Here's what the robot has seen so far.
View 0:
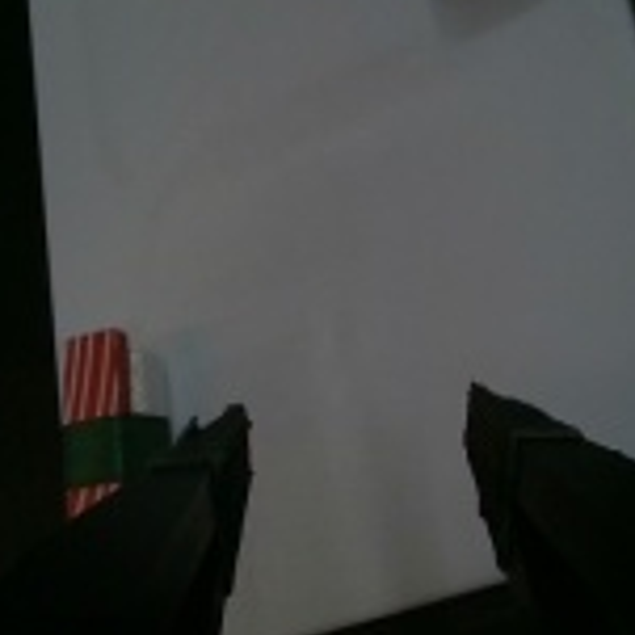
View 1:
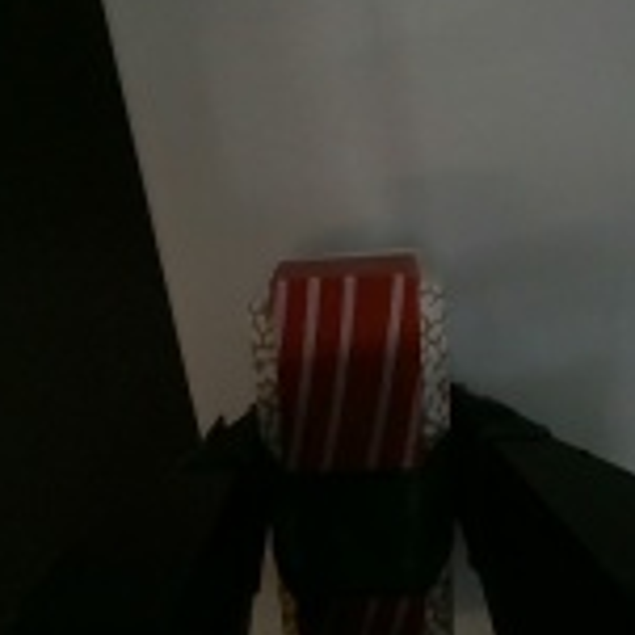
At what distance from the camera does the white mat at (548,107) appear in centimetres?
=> 13.3 centimetres
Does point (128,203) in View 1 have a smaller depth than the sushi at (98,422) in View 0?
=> yes
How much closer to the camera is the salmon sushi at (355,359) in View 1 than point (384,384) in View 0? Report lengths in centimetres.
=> 15.0 centimetres
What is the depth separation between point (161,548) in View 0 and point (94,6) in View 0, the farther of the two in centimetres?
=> 25.2 centimetres
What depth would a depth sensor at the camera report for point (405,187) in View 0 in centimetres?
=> 27.3 centimetres
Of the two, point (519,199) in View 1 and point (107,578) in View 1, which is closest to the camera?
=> point (107,578) in View 1
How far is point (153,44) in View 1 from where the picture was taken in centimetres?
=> 14.6 centimetres
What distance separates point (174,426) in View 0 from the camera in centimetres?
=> 28.4 centimetres
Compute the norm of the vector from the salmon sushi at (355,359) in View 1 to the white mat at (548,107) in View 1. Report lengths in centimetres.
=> 5.9 centimetres
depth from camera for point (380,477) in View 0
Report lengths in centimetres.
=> 25.5 centimetres
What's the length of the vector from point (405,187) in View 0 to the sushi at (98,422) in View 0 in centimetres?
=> 14.1 centimetres
